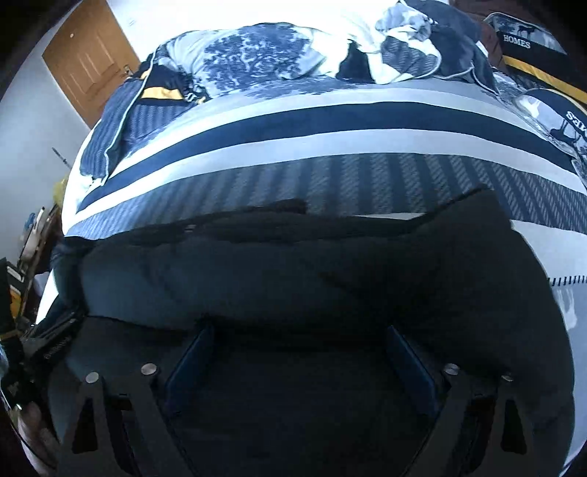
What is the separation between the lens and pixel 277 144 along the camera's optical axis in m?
0.292

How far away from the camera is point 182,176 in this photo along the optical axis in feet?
1.058

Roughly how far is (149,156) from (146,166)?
0.058m

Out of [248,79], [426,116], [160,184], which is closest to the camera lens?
[426,116]

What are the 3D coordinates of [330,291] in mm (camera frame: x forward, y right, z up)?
(127, 19, -20)

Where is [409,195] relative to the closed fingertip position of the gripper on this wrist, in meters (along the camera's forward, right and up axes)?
(0.072, 0.112, 0.097)

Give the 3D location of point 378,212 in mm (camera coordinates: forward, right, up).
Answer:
(201, 77, 41)

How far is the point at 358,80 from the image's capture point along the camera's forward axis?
1.173 ft

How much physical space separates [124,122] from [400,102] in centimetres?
80.6

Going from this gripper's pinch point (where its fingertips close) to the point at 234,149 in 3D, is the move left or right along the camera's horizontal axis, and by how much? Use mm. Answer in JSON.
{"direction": "left", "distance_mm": 98}

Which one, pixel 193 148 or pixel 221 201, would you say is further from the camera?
pixel 193 148

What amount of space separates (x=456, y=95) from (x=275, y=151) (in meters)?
0.400

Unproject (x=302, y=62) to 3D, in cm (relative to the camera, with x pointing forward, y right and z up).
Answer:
(38.1, 1.2, 44.9)

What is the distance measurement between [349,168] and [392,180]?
51mm

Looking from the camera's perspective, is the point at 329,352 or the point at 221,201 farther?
the point at 221,201

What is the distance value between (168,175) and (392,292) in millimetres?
396

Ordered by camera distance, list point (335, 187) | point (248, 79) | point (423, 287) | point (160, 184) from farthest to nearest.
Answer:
1. point (248, 79)
2. point (160, 184)
3. point (335, 187)
4. point (423, 287)

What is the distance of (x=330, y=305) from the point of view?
12.6cm

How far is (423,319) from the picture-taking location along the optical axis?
0.117 m

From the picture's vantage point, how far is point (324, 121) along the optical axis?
297mm

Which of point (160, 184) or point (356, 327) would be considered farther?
point (160, 184)

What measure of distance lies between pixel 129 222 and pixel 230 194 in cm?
21.2

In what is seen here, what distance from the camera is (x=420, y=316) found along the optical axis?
119 mm

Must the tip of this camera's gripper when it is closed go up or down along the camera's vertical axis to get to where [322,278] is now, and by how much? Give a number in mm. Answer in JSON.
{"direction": "up", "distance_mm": 24}

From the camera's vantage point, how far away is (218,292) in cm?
13.2

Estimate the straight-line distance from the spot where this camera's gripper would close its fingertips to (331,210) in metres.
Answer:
0.121

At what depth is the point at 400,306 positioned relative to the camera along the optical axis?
12.4 centimetres
